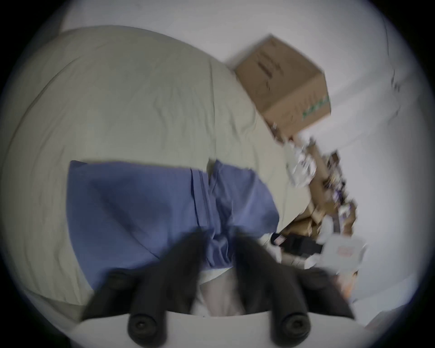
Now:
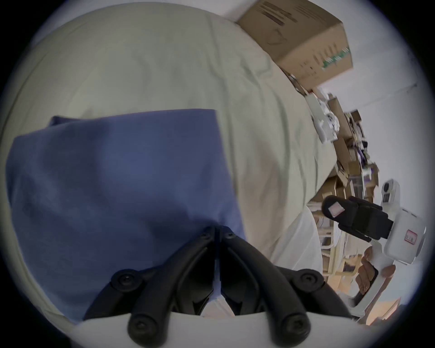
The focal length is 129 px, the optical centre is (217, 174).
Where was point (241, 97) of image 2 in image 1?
[225, 153]
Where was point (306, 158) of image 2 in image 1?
[273, 200]
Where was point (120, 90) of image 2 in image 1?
[148, 136]
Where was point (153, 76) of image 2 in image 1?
[170, 130]
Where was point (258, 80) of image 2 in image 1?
[241, 137]
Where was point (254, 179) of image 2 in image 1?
hidden
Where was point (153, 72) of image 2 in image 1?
[170, 127]
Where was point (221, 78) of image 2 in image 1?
[214, 137]
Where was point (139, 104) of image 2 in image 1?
[161, 152]
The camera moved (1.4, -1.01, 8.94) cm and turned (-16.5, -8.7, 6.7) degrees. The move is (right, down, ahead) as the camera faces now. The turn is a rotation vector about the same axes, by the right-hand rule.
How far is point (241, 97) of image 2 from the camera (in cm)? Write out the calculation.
Match in image 1: (225, 153)
Lens distortion: too large to triangulate
Estimated depth ~ 20.2 cm
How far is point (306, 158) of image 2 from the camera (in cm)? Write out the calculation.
Match in image 1: (273, 200)
Lens distortion: too large to triangulate
Estimated depth ~ 29.3 cm
